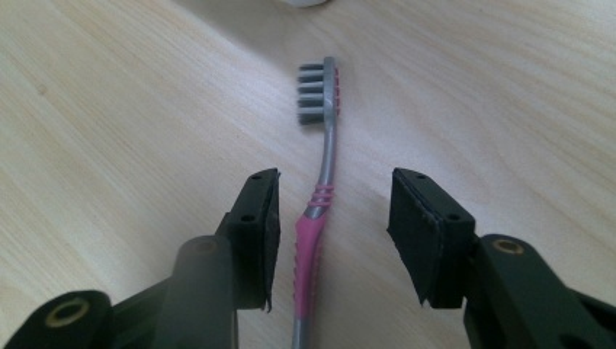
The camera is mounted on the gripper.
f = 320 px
How far is the toothbrush @ (317,211) from where the picture was taken, in metres?
0.128 m

What's the straight distance from pixel (377,98) over to pixel (333,31), in metres?
0.040 m

Estimate depth: the wooden table @ (109,109). Use metres.
0.158 m

From where this photo was taken, how far away is pixel (374,195), in metres?
0.133 m

the depth at pixel (404,44), in metres?
0.143 m

what depth is pixel (485,125) at
Use metres.
0.131 m

So is pixel (377,98) further from the camera than 0.08 m, would you say?
Yes

Any idea how far the toothbrush @ (317,211) is from the wooden table @ (109,109), in metres?
0.118 m

